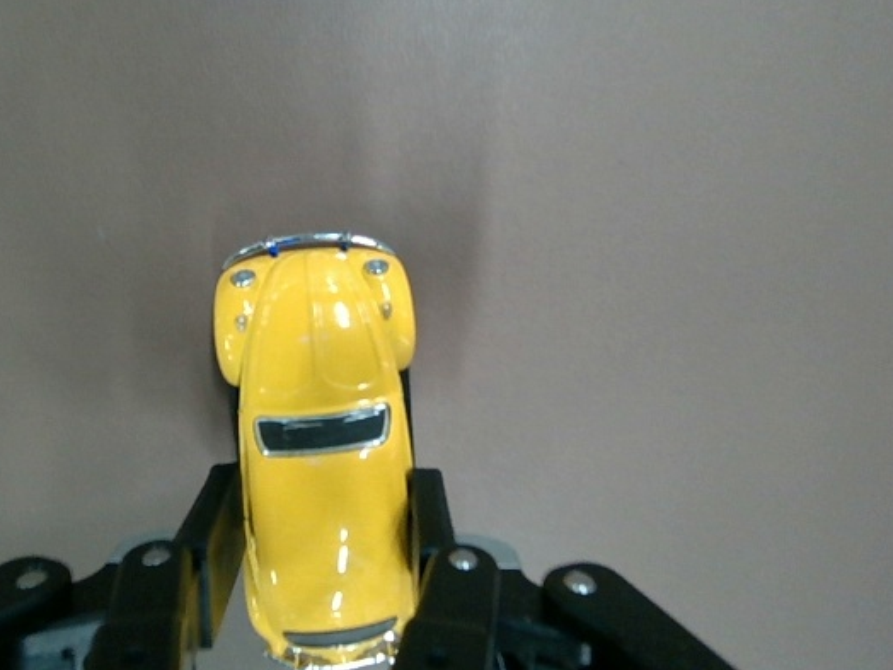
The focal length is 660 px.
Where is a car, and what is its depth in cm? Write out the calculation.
Position in the image: (314, 309)
Edges: (240, 451), (412, 450)
Size in the image = sqrt((412 - 240)^2 + (451 - 450)^2) = 172 px
Physical size: about 3.8 cm
Depth = focal length * physical size / size in the image = 660 * 3.8 / 172 = 14.6 cm
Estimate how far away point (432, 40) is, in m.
0.160
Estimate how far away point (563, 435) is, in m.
0.174
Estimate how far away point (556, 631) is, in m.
0.104
